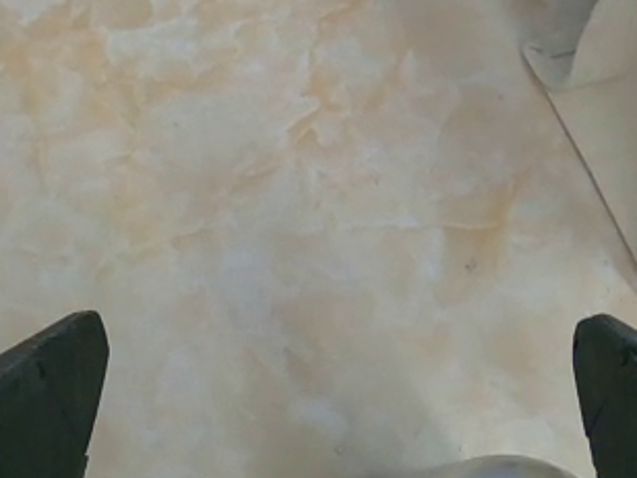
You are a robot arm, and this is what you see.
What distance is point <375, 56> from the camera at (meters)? 0.389 m
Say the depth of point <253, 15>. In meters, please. 0.385 m
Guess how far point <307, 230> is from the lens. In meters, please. 0.355 m
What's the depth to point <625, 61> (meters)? 0.366 m
